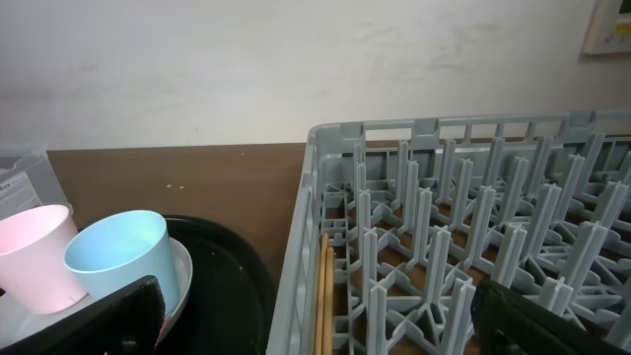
hand lateral shift for the pink cup at pixel (35, 250) (centimetres)	left by 23
forward reach from the fingertips to the pink cup at pixel (35, 250) (centimetres)	14
